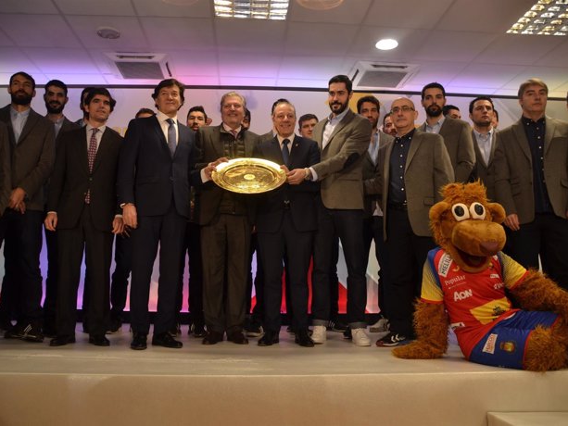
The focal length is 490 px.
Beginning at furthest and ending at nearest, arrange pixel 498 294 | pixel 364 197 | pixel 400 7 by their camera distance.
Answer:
pixel 400 7
pixel 364 197
pixel 498 294

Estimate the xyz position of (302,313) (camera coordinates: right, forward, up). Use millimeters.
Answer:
(120, 3160, -654)

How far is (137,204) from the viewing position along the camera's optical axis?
2.97m

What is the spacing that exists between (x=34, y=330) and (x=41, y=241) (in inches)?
24.5

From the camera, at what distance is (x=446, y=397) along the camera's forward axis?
6.83 feet

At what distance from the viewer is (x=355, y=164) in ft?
11.0

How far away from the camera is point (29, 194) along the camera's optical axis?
124 inches

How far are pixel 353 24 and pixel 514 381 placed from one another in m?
3.96

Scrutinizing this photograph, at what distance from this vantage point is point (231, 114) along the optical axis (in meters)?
3.17

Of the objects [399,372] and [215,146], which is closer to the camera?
[399,372]

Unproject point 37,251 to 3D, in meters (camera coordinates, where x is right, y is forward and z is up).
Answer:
(-1.68, 3.26, -0.26)

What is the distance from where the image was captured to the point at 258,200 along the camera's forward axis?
10.7 ft

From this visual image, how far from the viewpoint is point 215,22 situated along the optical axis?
4966 mm

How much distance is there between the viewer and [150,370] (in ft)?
6.82

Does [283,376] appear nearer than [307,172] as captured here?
Yes

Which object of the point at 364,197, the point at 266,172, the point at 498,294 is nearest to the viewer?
the point at 498,294

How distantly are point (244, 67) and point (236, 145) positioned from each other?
3.03 meters

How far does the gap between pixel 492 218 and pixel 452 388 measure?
0.91 meters

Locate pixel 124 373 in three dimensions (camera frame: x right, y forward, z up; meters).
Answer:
(-0.67, 2.01, -0.67)

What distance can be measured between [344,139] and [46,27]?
3.63m

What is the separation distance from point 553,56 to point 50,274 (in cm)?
589

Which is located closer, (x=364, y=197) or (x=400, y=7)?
(x=364, y=197)

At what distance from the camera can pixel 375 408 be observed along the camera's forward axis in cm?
203
